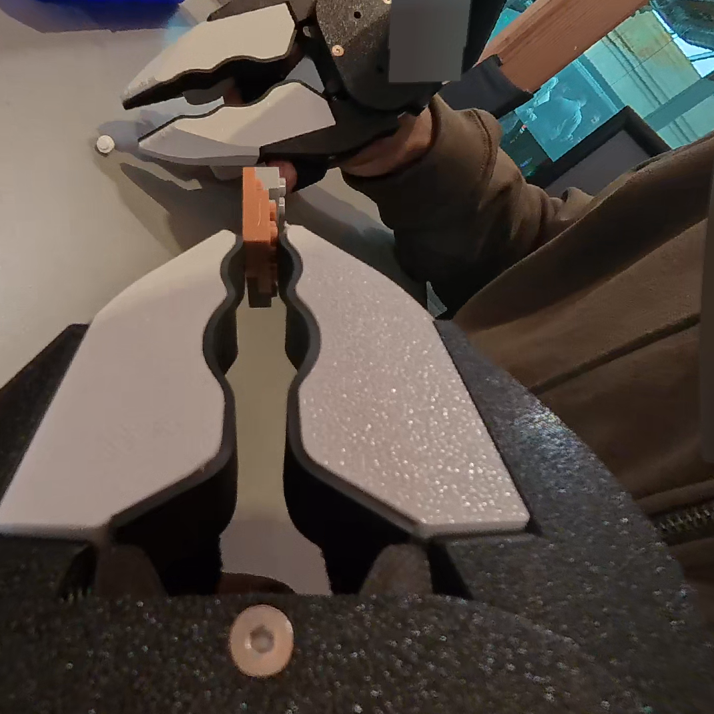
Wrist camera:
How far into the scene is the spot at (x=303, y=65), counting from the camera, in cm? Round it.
27
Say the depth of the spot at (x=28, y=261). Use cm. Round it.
16
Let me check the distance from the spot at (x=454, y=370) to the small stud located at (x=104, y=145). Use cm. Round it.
21
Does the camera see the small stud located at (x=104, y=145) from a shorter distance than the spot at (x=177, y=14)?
Yes
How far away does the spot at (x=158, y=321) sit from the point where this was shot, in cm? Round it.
9
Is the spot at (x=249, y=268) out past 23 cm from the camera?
No
